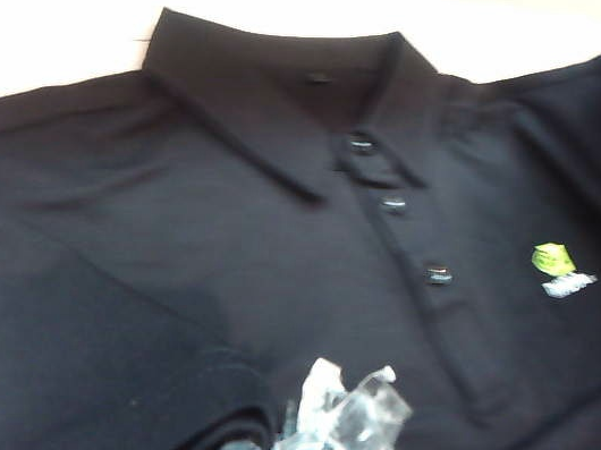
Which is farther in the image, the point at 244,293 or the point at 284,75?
the point at 284,75

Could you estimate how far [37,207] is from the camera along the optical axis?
198 millimetres

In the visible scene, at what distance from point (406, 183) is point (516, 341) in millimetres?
102

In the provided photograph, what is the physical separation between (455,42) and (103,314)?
1.155 feet

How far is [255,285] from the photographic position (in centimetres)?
21.8

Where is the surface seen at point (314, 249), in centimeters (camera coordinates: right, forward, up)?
(0.7, 24.0, -1.2)

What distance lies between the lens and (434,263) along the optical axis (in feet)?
0.868

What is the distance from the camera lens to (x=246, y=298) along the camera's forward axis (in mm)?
213

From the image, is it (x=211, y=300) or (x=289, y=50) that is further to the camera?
(x=289, y=50)

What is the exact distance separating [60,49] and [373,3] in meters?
0.240

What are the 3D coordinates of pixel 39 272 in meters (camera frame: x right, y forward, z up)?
(-0.092, 0.187, -0.017)

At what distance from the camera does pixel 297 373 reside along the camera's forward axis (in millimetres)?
206

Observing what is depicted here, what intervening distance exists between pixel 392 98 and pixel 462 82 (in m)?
0.077

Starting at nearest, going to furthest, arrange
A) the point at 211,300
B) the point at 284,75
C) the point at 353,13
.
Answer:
the point at 211,300 < the point at 284,75 < the point at 353,13

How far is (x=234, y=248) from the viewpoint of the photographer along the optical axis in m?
0.223

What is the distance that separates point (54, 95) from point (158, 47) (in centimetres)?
5.7

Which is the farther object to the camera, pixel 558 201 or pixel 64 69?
pixel 558 201

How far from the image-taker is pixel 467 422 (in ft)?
0.747

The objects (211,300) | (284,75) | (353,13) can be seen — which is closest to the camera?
(211,300)

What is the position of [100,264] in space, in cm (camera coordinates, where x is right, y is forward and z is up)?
(-7.4, 19.7, -1.5)

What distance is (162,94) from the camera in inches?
9.79

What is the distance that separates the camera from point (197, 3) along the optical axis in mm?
309

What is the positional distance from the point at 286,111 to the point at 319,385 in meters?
0.141
